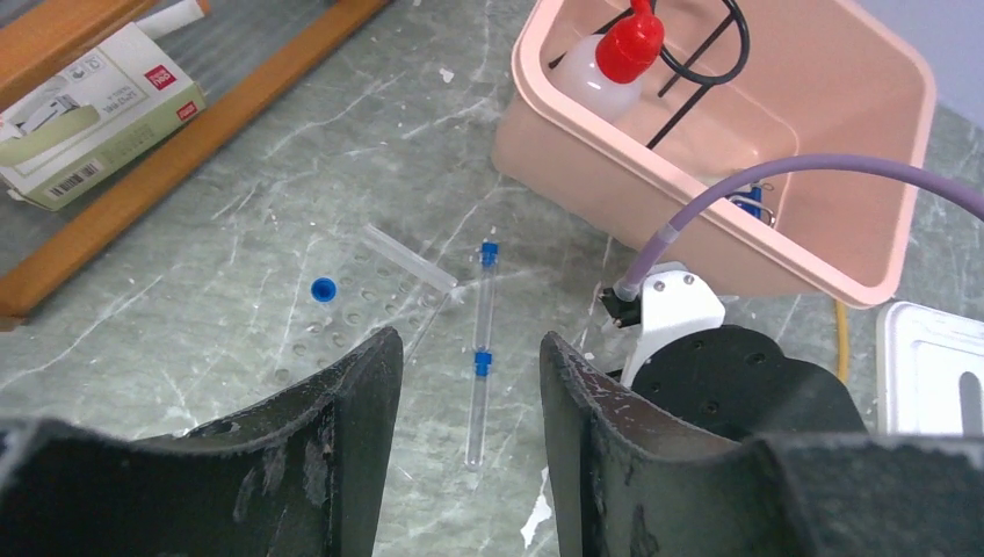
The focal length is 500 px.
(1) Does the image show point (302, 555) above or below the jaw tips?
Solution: below
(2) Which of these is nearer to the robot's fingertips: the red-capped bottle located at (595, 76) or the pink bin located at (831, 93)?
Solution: the red-capped bottle
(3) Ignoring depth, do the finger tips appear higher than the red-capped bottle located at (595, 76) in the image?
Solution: no
